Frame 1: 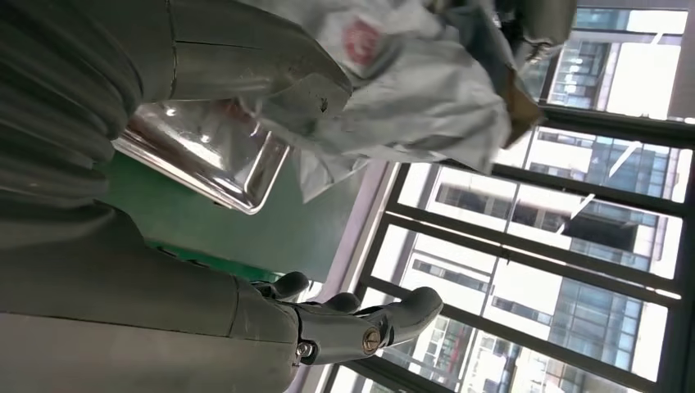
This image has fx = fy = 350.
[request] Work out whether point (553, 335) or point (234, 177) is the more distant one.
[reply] point (553, 335)
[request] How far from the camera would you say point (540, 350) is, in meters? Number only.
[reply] 2.65
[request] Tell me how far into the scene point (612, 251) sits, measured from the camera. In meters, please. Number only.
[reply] 2.73
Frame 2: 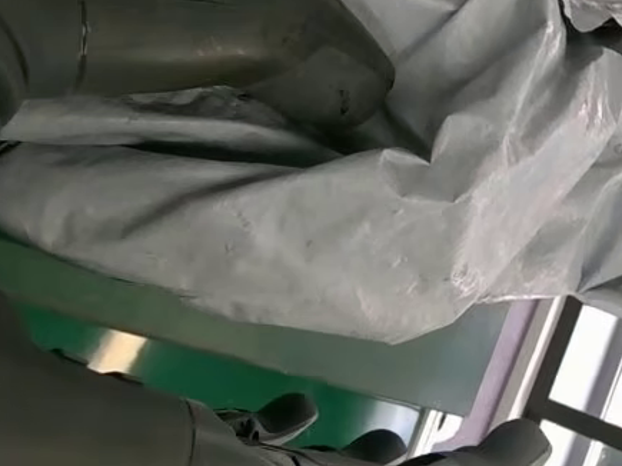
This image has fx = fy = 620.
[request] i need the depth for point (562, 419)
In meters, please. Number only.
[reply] 2.83
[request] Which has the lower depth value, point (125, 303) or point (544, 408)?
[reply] point (125, 303)
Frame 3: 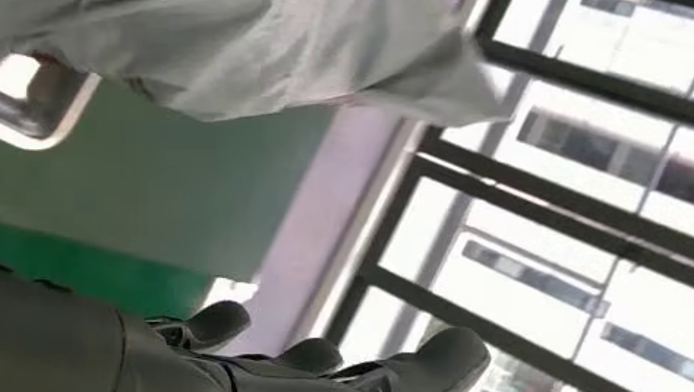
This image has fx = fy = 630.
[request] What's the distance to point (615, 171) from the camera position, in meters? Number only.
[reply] 3.05
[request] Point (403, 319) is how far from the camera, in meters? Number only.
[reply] 3.10
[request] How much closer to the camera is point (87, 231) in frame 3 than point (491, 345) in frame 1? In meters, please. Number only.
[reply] 2.28
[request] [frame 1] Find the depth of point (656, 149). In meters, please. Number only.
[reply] 2.84
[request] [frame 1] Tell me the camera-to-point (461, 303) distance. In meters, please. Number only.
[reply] 2.94
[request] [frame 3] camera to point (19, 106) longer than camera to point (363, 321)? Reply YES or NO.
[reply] NO.
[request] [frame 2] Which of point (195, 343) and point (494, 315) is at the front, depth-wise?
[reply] point (195, 343)
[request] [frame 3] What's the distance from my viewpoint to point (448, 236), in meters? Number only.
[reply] 3.17
